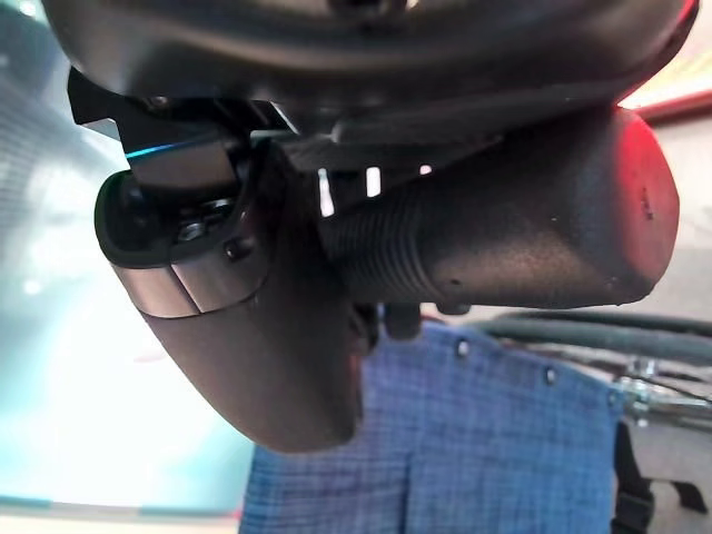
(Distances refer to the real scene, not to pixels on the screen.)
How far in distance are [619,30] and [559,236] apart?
0.089 ft

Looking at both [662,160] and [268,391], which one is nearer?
[662,160]

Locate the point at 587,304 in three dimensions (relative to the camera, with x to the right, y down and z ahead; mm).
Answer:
(42, 5, 60)

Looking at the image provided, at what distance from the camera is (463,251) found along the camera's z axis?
0.06 meters

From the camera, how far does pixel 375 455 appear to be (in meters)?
0.19

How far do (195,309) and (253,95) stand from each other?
0.04 metres

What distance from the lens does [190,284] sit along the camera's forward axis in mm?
59

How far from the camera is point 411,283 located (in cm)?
7.1

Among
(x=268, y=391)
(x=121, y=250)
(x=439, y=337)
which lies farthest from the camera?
(x=439, y=337)

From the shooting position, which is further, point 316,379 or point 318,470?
point 318,470

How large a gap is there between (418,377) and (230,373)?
0.17 meters

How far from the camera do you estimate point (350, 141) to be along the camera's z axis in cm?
6.1

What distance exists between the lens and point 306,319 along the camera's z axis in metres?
0.07

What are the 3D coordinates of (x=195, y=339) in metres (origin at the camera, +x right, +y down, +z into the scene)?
(-0.032, 0.012, 0.067)

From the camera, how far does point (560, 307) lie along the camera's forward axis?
64mm

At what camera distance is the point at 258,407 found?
0.08 m

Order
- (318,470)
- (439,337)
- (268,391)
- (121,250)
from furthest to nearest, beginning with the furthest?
(439,337) → (318,470) → (268,391) → (121,250)

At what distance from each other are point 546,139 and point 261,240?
5.2cm

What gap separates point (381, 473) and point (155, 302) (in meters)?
0.18

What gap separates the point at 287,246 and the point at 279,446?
0.194 ft

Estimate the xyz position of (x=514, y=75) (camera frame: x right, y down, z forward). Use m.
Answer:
(0.022, -0.028, 0.045)

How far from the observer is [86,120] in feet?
0.19
